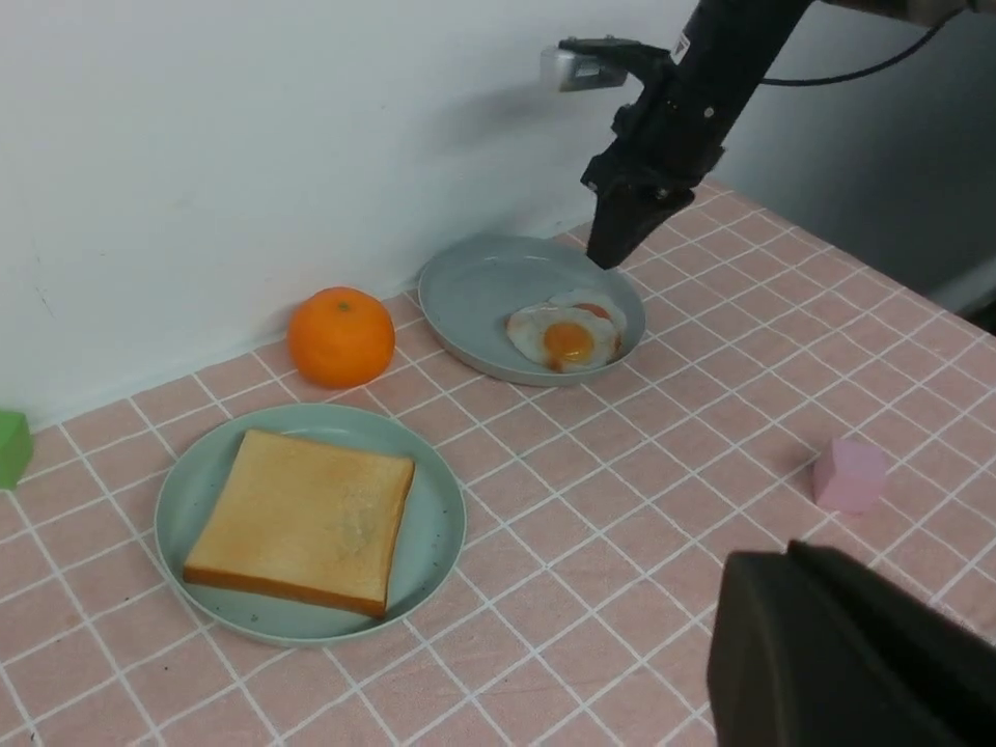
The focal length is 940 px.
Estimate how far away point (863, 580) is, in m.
0.105
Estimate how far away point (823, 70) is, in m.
1.019
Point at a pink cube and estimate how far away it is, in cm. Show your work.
Pixel: (850, 473)
Opposite edges: (843, 511), (855, 441)
Apparent size = √((855 - 843)² + (511 - 441)²) = 71 px
Physical size ≈ 4.8 cm
Depth = focal length · physical size / apparent size = 940 · 4.8 / 71 = 63.5 cm
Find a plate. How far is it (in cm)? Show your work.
Pixel: (277, 620)
Opposite edges: (155, 524), (465, 524)
Apparent size = 465 - 155 = 310 px
Physical size ≈ 19.1 cm
Depth = focal length · physical size / apparent size = 940 · 19.1 / 310 = 57.9 cm
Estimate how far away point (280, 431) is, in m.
0.646
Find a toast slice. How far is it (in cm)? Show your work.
Pixel: (296, 543)
Opposite edges: (216, 505), (395, 538)
Apparent size = √((395 - 216)² + (538 - 505)²) = 182 px
Physical size ≈ 10.9 cm
Depth = focal length · physical size / apparent size = 940 · 10.9 / 182 = 56.3 cm
